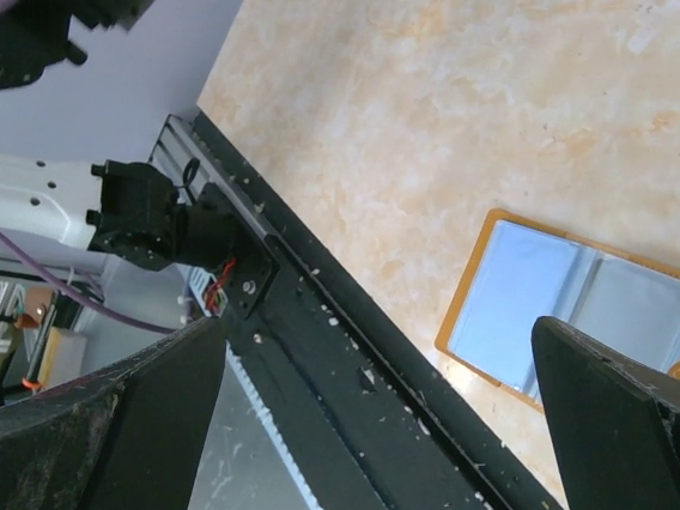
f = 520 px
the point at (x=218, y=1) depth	28 inches
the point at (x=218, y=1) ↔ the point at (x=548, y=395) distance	29 inches
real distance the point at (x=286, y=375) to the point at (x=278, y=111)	11 inches
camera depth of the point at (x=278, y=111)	23 inches
